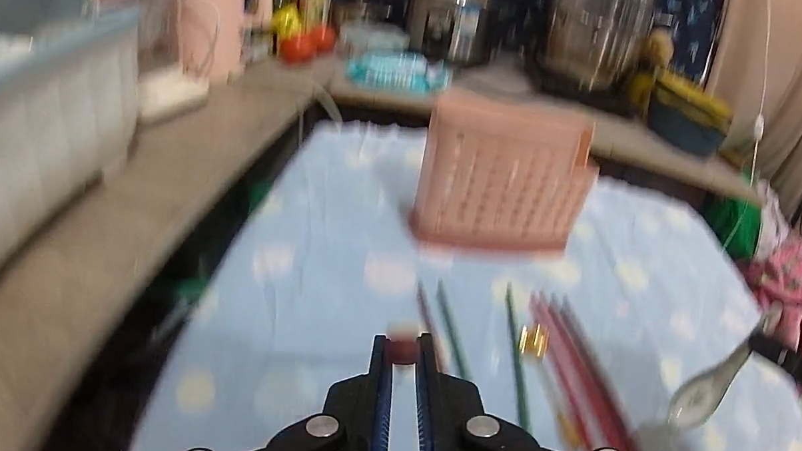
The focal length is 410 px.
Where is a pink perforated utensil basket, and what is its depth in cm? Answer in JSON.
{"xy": [507, 178], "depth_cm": 38.8}
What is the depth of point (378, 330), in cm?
33.3
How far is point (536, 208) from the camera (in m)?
0.412
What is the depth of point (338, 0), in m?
1.090
